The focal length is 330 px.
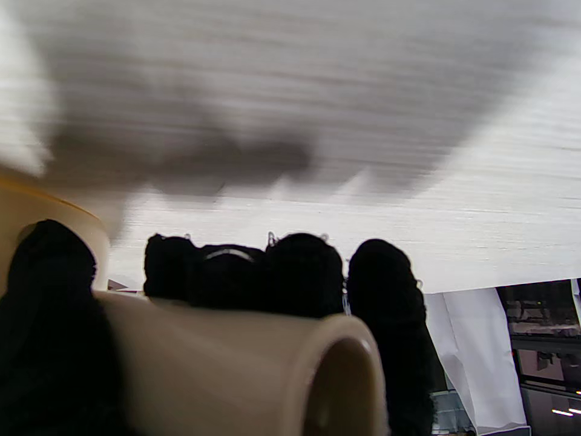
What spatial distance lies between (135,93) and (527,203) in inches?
5.89

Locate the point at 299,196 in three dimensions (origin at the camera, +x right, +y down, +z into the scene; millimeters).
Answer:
(3, -8, 130)

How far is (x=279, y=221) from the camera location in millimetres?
163

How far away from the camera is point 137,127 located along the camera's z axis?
0.268 ft

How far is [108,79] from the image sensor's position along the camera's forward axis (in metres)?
0.065

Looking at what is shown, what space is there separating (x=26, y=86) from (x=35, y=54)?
0.040 ft

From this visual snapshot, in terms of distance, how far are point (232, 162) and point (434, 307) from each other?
74.1cm

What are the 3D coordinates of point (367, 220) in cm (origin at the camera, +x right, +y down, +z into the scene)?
(3.7, 0.1, 16.2)

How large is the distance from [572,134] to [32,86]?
13.0 centimetres

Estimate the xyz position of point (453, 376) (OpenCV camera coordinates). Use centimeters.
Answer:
(33.5, 32.8, 69.6)

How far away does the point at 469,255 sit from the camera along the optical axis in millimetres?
255

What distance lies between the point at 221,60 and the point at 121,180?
0.071m

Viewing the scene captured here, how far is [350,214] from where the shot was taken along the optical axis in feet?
0.502

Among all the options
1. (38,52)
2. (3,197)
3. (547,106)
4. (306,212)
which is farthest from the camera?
(306,212)

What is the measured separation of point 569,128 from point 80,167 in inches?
5.47

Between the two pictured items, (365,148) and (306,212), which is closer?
(365,148)

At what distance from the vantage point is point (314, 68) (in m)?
0.065

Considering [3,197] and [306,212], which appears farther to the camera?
[306,212]

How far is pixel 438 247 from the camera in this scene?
0.221 m

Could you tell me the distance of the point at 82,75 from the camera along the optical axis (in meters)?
0.064

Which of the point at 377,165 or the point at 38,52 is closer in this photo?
the point at 38,52

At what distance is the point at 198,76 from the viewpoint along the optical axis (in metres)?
0.065

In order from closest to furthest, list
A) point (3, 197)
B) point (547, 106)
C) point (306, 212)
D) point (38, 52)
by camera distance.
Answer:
point (38, 52), point (547, 106), point (3, 197), point (306, 212)
